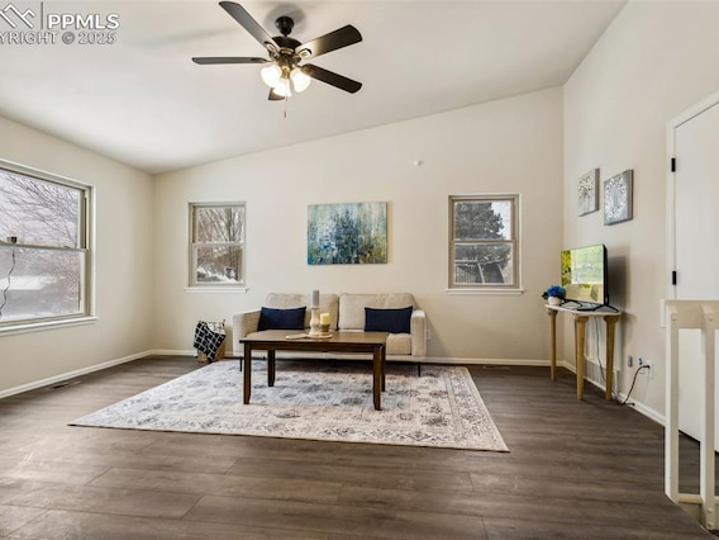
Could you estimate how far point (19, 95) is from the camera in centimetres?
291

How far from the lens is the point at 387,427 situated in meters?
2.48

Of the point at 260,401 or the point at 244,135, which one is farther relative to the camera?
the point at 244,135

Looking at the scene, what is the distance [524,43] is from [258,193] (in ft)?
11.5

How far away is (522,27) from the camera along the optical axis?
2.96 meters

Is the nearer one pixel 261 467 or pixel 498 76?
pixel 261 467

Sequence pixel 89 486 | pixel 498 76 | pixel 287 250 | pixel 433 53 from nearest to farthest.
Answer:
pixel 89 486
pixel 433 53
pixel 498 76
pixel 287 250

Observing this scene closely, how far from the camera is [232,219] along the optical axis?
494cm

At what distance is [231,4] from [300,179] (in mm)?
2927

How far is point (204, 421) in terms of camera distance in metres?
2.62

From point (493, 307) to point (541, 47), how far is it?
2812 mm

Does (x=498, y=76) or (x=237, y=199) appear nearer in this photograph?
(x=498, y=76)

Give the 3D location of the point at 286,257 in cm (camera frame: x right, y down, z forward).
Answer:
(-99, -17, 475)

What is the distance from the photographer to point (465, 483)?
1821 mm

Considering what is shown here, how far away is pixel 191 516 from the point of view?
160cm

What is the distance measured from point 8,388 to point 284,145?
384cm

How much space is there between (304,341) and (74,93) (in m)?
2.86

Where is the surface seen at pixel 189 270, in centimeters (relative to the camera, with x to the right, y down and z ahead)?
(-243, 1, 497)

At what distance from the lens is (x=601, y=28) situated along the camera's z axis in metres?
3.23

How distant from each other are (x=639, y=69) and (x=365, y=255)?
3.20 m

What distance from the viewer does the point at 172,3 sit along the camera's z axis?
2.21 m

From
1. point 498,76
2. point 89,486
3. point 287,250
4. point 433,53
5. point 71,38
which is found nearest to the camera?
point 89,486

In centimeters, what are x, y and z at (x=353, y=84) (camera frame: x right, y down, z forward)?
(-4, -138, 257)
